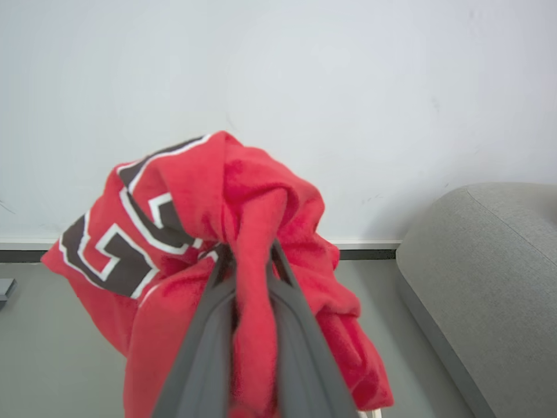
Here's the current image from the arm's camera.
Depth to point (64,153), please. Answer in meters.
0.488
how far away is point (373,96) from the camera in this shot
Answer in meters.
0.572
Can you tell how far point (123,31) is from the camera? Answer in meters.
0.411
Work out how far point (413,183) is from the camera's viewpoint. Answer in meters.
0.727
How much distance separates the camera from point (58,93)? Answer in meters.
0.432
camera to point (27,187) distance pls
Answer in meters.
0.504
